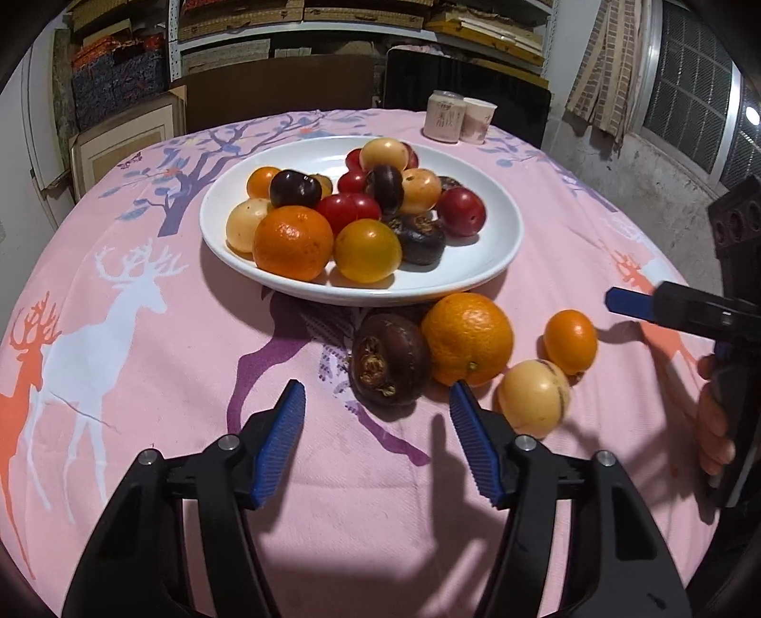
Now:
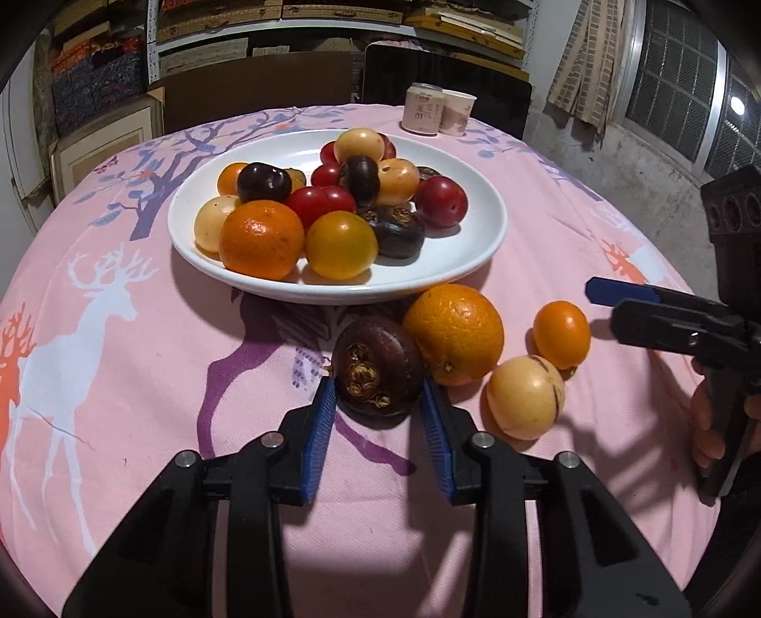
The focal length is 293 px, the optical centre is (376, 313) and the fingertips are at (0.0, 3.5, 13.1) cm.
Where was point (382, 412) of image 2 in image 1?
[390, 402]
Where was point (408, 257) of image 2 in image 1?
[429, 264]
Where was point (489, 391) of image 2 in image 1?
[500, 392]
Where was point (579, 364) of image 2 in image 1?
[585, 370]
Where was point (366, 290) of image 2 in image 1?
[389, 294]
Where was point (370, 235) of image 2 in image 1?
[395, 242]
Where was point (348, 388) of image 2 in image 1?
[361, 377]
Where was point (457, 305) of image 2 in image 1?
[472, 311]
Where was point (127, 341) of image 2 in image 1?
[157, 332]
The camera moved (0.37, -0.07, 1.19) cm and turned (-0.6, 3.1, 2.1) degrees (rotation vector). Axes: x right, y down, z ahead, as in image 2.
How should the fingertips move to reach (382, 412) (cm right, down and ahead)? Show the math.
In image 1: (390, 402)
Lens distortion: too large to triangulate
Estimated depth ~ 11.4 cm
Right of the camera ~ 0.2 cm
Down from the camera ~ 4.0 cm
From the fingertips = (right, down, depth) - fingertips = (0.2, 4.0, 11.4) - (0.0, 3.5, 13.1) = (0.2, 0.5, -1.7) cm
Between the fingers? yes
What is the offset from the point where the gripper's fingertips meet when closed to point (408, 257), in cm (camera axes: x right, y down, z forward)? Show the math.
In image 1: (429, 264)
Lens distortion: small
Without the rotation = (429, 264) rotated by (0.6, -3.1, -2.1) degrees = (411, 260)
Shift in x = 411 - 408 = 3 px, too small to triangulate
Estimated depth ~ 18.0 cm
Right of the camera = (x - centre x) * depth / focal length = (408 - 376) * 18.0 / 293 = 2.0 cm
Down from the camera = (y - centre y) * depth / focal length = (257 - 313) * 18.0 / 293 = -3.4 cm
From the fingertips = (right, down, depth) - fingertips = (2.0, -3.4, 18.0) - (0.0, 3.5, 13.1) = (2.0, -6.9, 4.9) cm
Between the fingers? no
